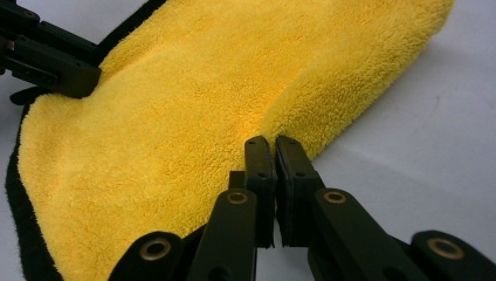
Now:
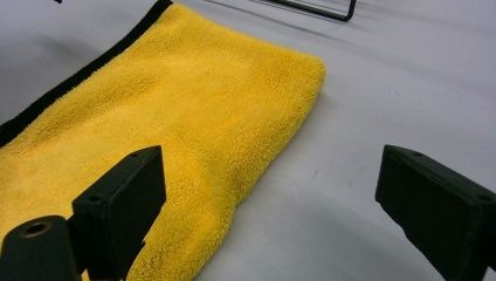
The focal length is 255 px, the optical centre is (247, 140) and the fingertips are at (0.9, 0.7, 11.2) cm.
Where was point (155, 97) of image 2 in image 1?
[212, 36]
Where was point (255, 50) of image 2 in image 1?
out of view
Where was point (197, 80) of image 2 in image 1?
[264, 17]
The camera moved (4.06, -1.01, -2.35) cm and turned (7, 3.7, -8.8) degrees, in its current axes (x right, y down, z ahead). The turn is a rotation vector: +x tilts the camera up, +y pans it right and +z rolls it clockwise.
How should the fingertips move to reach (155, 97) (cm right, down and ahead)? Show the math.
Same point in image 1: (212, 36)
Lens distortion: small
With the camera's turn undone = (212, 36) rotated by (-7, -3.7, 8.8) degrees = (210, 65)
Parallax in x = 210 - 155 = 55 px
Pixels from centre = 210 - 247 = -37 px
Depth = (focal length · move right - pixels from centre · move ahead) / parallax = (255 · 4.06 - (-37) · (-2.35)) / 55 = (1035.3 - 86.95) / 55 = 948.35 / 55 = 17.2 cm
Right of the camera = (x - centre x) · depth / focal length = (155 - 247) · 17.2 / 255 = -6.2 cm
Down from the camera = (y - centre y) · depth / focal length = (97 - 140) · 17.2 / 255 = -2.9 cm
From the fingertips = (right, down, depth) - fingertips = (-6.2, -2.9, 17.2) - (0.9, 0.7, 11.2) = (-7.1, -3.6, 6.0) cm
Between the fingers? no
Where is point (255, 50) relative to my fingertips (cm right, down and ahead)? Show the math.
Same point in image 1: out of view, so can't triangulate
Estimated depth ≈ 17.8 cm
Right of the camera = (x - centre x) · depth / focal length = (255 - 247) · 17.8 / 255 = 0.6 cm
Down from the camera = (y - centre y) · depth / focal length = (50 - 140) · 17.8 / 255 = -6.3 cm
From the fingertips = (right, down, depth) - fingertips = (0.6, -6.3, 17.8) - (0.9, 0.7, 11.2) = (-0.3, -7.0, 6.6) cm
Between the fingers? no
